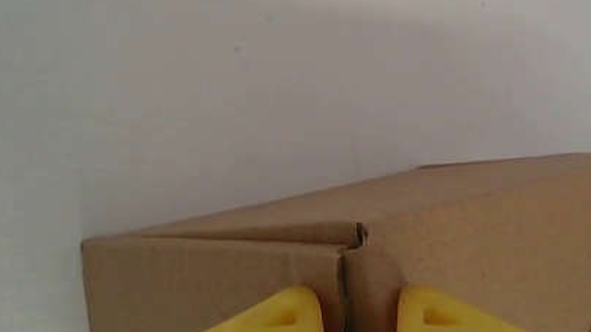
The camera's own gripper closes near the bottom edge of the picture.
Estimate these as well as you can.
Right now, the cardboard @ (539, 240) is 5.9 cm from the gripper tips.
